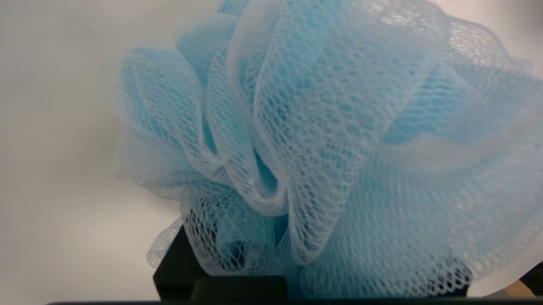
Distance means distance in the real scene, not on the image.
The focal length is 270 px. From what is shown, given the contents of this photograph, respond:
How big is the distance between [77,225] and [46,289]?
0.277ft

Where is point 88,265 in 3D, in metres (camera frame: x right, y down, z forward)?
(-0.145, 0.089, 0.215)

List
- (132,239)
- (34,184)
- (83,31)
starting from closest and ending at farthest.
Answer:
(83,31), (34,184), (132,239)

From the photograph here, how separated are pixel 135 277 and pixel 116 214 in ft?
0.221

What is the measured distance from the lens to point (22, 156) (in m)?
0.167

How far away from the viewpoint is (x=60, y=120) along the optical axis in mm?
157

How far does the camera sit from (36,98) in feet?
0.493

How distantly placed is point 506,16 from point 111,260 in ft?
0.990

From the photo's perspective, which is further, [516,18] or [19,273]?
[19,273]

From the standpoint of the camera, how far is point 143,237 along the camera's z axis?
0.204 meters

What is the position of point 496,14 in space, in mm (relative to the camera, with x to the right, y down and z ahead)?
(117, -72, 140)

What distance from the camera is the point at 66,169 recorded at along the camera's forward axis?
0.173 metres

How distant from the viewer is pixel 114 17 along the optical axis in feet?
0.436

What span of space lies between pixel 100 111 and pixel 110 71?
2.5 cm

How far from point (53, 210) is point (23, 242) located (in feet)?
0.141

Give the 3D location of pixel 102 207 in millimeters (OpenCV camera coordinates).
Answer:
(-117, 37, 188)

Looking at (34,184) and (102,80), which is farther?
(34,184)

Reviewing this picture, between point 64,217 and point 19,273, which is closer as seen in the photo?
point 64,217

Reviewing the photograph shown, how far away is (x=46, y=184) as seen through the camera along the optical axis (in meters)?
0.177

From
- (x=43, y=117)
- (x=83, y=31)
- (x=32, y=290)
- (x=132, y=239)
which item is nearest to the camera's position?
(x=83, y=31)

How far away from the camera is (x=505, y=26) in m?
0.144

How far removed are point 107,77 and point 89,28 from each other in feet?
0.080

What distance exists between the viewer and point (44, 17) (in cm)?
13.2
